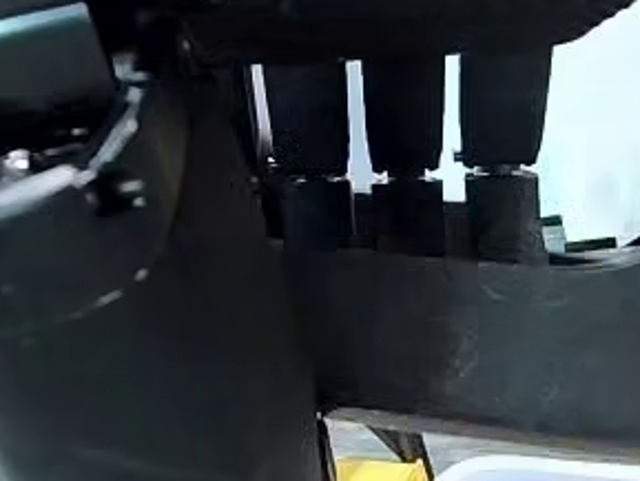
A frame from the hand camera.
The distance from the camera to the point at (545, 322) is 10 centimeters.
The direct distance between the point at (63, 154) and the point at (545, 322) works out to 7 centimeters.
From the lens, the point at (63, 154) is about 6 centimeters away.
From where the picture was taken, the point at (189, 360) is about 7 centimeters away.
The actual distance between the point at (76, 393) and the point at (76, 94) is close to 3 centimeters.
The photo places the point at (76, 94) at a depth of 6 centimeters.
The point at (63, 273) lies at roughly 6 centimeters from the camera.
